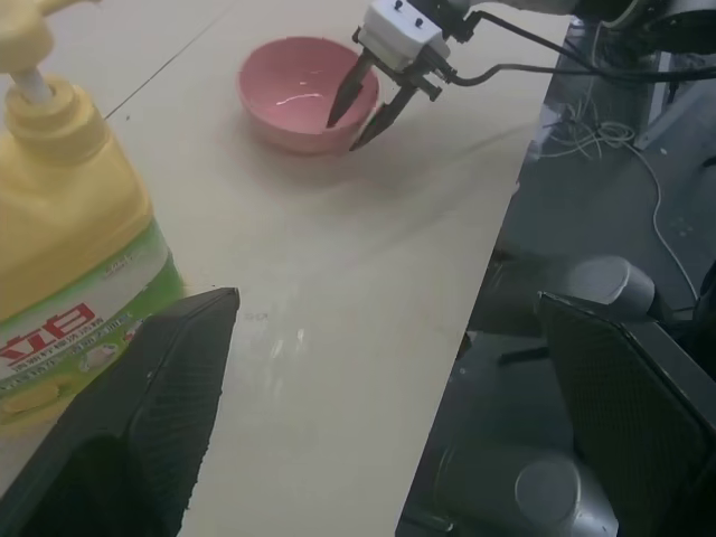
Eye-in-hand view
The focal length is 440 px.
How far away from the viewer does the bottle located at (67, 224) sit? Answer in centimeters.
Answer:
approximately 17.9 cm
How far away from the viewer does the surface at (141, 225) sit? Answer in centimeters.
Answer:
approximately 20.8 cm
How far away from the viewer does the surface at (380, 178) sit? Answer in centimeters.
Answer:
approximately 41.7 cm
How far away from the viewer does the surface at (358, 310) sit? Answer in centimeters.
Answer:
approximately 35.7 cm
